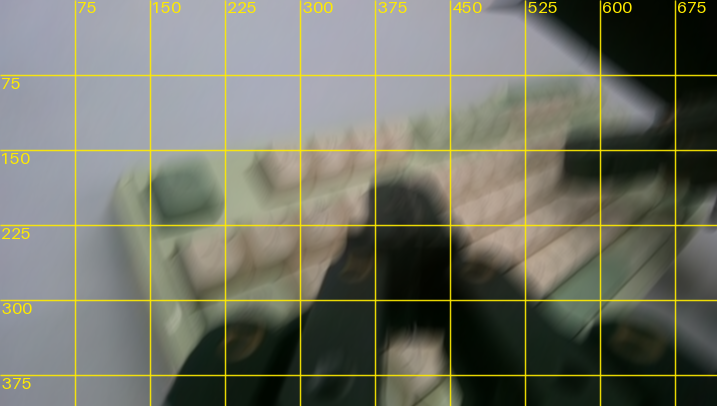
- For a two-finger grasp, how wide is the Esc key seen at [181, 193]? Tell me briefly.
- The Esc key seen at [181, 193] is roughly 2.0 cm across.
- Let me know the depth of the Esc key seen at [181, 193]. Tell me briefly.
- The range from the camera to the Esc key seen at [181, 193] is 11.7 cm.
